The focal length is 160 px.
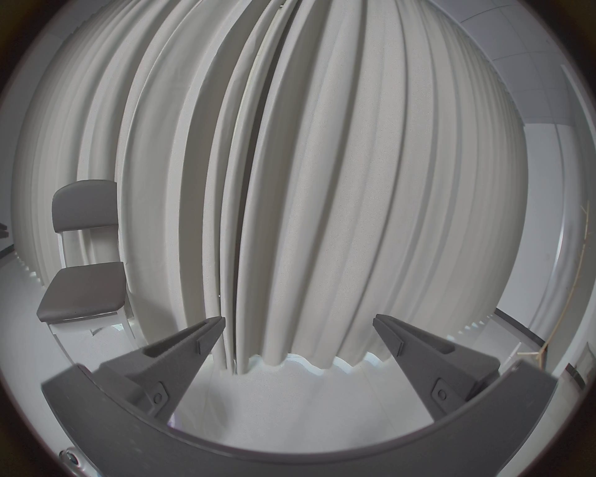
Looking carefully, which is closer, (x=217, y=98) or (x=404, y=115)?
(x=217, y=98)

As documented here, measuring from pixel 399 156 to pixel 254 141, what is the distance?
457 millimetres

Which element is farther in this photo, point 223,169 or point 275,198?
point 275,198

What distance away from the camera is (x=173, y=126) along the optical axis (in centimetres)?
38.1

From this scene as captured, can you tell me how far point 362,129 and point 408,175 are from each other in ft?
0.768

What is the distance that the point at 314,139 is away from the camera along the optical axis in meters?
0.434

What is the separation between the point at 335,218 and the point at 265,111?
1.305ft

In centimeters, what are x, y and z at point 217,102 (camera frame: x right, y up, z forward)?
(-23.4, 40.0, 35.3)

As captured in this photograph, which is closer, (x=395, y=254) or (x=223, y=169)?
(x=223, y=169)

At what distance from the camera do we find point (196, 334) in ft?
0.198

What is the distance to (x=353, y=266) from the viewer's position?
0.560m

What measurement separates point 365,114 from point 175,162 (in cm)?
64.2

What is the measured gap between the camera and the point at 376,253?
20.90 inches

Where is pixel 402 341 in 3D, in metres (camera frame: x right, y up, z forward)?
(0.050, -0.049, 0.061)

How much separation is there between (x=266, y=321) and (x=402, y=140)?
0.838 metres

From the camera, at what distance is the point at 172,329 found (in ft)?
1.853

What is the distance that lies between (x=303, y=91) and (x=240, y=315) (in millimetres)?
769

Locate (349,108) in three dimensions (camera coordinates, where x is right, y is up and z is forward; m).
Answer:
(0.176, 0.438, 0.436)

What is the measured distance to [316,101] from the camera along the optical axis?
1.364ft

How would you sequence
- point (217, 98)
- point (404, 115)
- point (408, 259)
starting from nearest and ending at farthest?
point (217, 98), point (404, 115), point (408, 259)

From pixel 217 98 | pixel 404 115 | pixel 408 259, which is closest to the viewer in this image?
pixel 217 98

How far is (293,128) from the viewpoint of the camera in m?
0.444

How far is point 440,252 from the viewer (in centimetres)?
58.2
